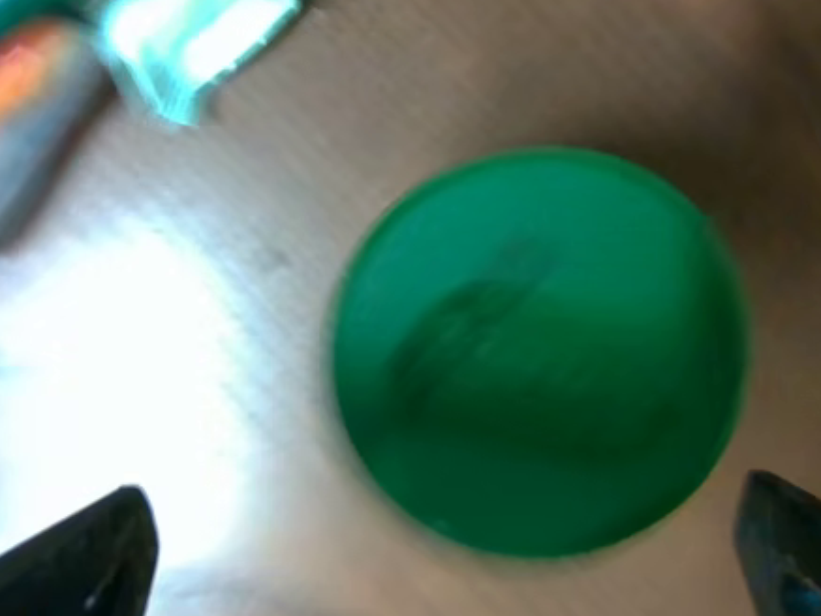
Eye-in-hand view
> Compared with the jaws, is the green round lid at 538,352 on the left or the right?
Going by the photo, right.
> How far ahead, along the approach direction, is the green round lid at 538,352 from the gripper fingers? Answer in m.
0.020 meters from the fingertips.
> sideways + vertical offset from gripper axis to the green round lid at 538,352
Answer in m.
Go 0.018 meters right and 0.021 meters up.
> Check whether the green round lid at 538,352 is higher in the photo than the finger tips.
Yes.
